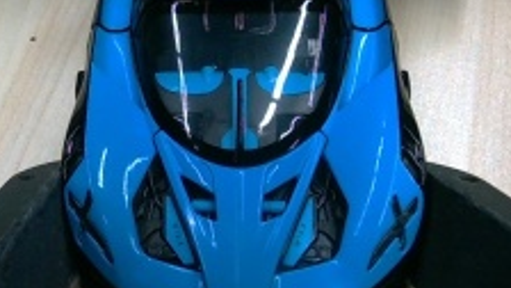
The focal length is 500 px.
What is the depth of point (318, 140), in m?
0.083
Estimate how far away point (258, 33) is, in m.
0.089
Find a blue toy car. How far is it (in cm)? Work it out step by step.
Pixel: (245, 154)
Edges: (63, 171), (404, 89)
Span in the image = sqrt((404 - 63)^2 + (171 - 89)^2) = 351 px
Actual span: about 6.1 cm
Distance from the camera = focal length * actual span / span in the image = 500 * 6.1 / 351 = 8.7 cm
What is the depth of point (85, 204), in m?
0.082
